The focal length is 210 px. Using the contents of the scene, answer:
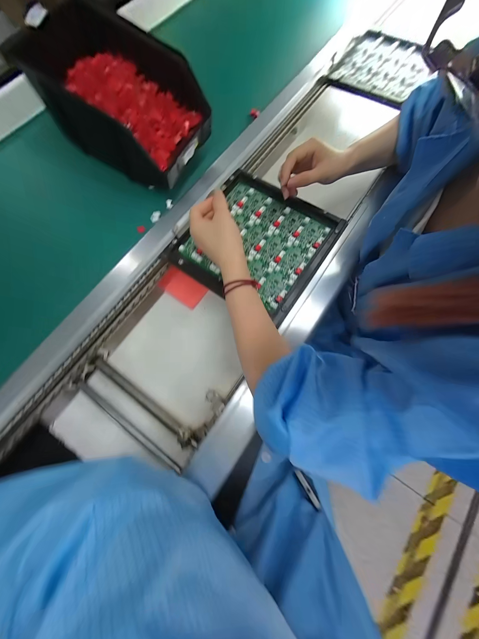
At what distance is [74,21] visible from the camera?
278mm

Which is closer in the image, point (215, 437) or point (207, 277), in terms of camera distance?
point (215, 437)

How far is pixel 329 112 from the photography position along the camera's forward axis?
543 millimetres

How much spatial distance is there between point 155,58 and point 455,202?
0.419 meters

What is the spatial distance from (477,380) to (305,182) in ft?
1.032

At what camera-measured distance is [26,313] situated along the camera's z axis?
0.498 meters

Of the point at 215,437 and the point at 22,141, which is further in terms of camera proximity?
the point at 22,141

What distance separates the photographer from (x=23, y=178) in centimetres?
35.8

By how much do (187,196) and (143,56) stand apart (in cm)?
17.3

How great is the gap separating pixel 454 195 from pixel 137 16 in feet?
1.876

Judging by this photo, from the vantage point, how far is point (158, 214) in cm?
36.7

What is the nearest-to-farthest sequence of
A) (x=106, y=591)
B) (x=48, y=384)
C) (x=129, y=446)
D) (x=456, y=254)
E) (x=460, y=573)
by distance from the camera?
(x=106, y=591)
(x=456, y=254)
(x=48, y=384)
(x=129, y=446)
(x=460, y=573)

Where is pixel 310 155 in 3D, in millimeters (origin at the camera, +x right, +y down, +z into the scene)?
(101, -234, 296)

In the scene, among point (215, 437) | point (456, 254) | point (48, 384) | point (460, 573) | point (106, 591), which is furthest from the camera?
point (460, 573)

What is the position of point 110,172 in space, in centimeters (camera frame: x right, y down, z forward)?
(-23.0, -26.2, 36.9)

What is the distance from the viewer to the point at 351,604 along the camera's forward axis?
27.7 centimetres

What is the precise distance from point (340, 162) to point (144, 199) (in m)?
0.362

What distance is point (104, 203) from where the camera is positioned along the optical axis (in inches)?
16.57

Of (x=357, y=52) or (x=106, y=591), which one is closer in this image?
(x=106, y=591)

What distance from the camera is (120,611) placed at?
12.0 cm

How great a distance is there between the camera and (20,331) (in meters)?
0.499

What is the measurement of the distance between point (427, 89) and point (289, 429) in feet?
1.558

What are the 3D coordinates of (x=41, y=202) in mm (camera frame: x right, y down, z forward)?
(-377, -224, 396)
